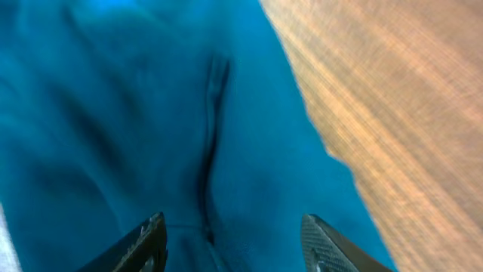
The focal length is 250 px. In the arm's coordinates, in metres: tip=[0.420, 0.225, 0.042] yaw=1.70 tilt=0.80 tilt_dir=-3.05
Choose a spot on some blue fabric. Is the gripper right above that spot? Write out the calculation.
Blue fabric: pixel (155, 123)
Going straight down, the gripper lands at: (235, 227)
Gap right in the image ≈ -0.054 m
Gap up in the image ≈ 0.065 m
Image right, in the arm's axes = (cos(yaw), sin(yaw)) = (cos(1.70), sin(1.70)) = (-0.129, 0.992)
Image up, in the arm's axes = (-sin(yaw), cos(yaw)) = (-0.992, -0.129)
Move = gap right × image right + gap up × image up = -0.054 × (-0.129, 0.992) + 0.065 × (-0.992, -0.129) = (-0.058, -0.062) m
Target = tip + move = (0.420, 0.225) + (-0.058, -0.062) = (0.362, 0.163) m
Distance to move = √((-0.058)² + (-0.062)²) = 0.085 m
Lined up (within 0.02 m)? 0.085 ≥ 0.02, so no
